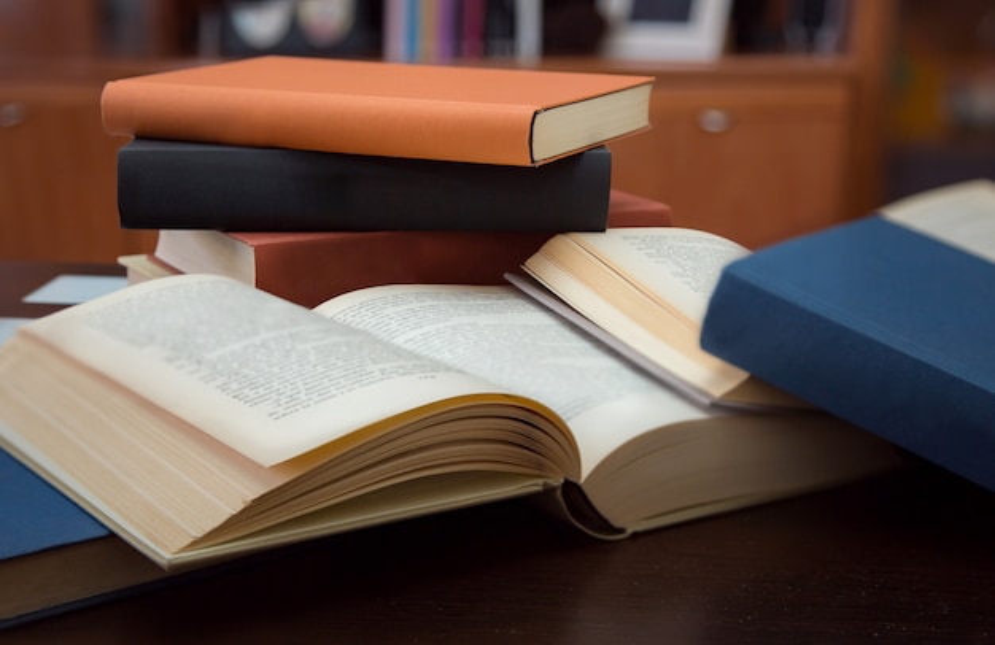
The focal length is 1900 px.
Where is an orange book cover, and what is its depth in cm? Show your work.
Location: (382, 108)
Opposite edges: (100, 104), (644, 113)
Size in pixels = sqrt((644 - 100)^2 + (113 - 104)^2) = 544 px
True size ≈ 22.6 cm
Depth = focal length * true size / size in pixels = 1900 * 22.6 / 544 = 78.9 cm
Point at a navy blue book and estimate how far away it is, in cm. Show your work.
Location: (352, 191)
Opposite edges: (118, 186), (604, 196)
Size in pixels = sqrt((604 - 118)^2 + (196 - 186)^2) = 486 px
True size ≈ 20.1 cm
Depth = focal length * true size / size in pixels = 1900 * 20.1 / 486 = 78.6 cm
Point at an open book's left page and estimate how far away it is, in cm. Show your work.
Location: (248, 364)
Opposite edges: (26, 326), (493, 390)
Size in pixels = sqrt((493 - 26)^2 + (390 - 326)^2) = 471 px
True size ≈ 16.0 cm
Depth = focal length * true size / size in pixels = 1900 * 16.0 / 471 = 64.5 cm
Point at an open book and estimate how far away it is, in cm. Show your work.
Location: (647, 304)
Opposite edges: (549, 240), (806, 405)
Size in pixels = sqrt((806 - 549)^2 + (405 - 240)^2) = 305 px
True size ≈ 11.9 cm
Depth = focal length * true size / size in pixels = 1900 * 11.9 / 305 = 74.1 cm
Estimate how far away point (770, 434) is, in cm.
71.0
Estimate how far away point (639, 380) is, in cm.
71.1
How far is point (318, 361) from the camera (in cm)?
64.3
